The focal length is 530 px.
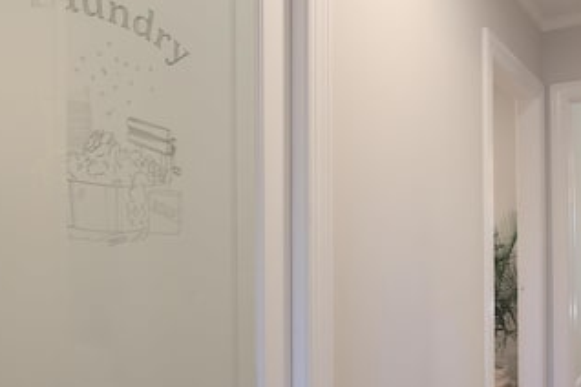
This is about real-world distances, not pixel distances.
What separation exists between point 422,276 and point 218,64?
3.20 feet

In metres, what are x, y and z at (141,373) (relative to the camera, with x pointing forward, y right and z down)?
(1.01, -0.26, 0.33)

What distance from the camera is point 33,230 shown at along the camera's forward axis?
0.89 meters

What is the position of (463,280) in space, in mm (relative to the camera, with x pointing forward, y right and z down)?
(2024, 693, 346)

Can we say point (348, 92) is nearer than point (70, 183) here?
No

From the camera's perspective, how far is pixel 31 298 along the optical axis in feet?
2.89

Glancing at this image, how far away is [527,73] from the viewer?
276cm

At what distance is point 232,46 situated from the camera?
122cm

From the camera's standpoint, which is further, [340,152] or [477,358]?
[477,358]

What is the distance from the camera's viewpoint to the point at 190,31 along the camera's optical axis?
45.1 inches

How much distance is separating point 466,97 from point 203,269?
1435 millimetres

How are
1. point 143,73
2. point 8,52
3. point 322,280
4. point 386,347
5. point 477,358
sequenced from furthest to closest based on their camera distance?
point 477,358 → point 386,347 → point 322,280 → point 143,73 → point 8,52

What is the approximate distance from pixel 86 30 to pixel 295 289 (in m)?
0.66

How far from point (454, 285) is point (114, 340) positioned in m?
1.35

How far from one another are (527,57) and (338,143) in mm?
1926

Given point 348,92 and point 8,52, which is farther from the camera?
point 348,92

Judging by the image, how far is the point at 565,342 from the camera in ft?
9.34

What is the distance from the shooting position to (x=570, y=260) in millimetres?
2962

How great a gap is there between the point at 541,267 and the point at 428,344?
4.93ft

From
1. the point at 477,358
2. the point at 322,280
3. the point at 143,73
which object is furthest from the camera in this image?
the point at 477,358

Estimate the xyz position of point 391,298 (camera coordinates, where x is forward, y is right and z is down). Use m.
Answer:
(1.58, 0.31, 0.32)

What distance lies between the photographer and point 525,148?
9.75ft

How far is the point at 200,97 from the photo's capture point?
1150mm
